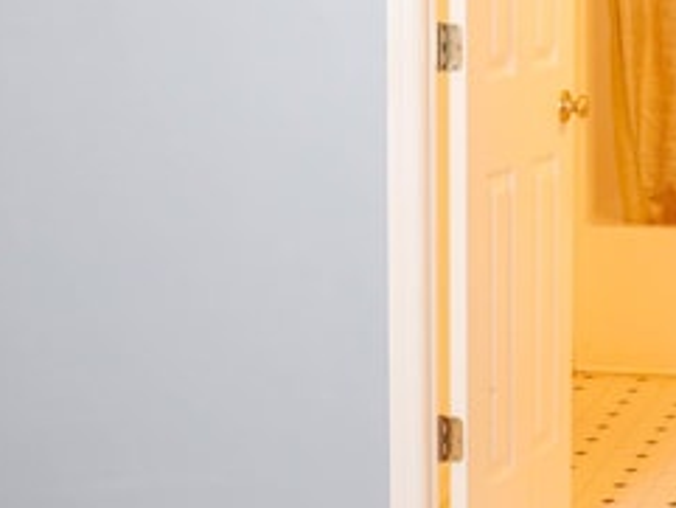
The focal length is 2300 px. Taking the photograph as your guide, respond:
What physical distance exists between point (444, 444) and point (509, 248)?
0.41 meters

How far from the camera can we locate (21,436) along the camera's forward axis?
4.43 metres

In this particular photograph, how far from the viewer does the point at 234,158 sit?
4.24 metres

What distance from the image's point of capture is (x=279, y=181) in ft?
13.8

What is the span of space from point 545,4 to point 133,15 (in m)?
0.86

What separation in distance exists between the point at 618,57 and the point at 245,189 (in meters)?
2.50

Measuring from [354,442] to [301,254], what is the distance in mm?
360

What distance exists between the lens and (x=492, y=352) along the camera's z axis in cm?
440

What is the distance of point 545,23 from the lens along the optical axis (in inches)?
181

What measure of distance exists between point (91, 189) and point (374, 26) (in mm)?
630

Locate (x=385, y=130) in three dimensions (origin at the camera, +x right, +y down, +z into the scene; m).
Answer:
(0.09, -0.22, 4.14)

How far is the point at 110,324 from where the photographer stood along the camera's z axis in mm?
4348

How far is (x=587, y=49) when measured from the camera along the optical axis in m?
6.55

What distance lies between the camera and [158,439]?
171 inches

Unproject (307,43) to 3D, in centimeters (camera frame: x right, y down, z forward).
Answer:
(-6, -38, 417)

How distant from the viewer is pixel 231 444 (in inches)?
170

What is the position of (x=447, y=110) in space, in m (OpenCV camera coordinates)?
(0.20, -0.26, 4.23)

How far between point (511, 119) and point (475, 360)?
1.58 ft
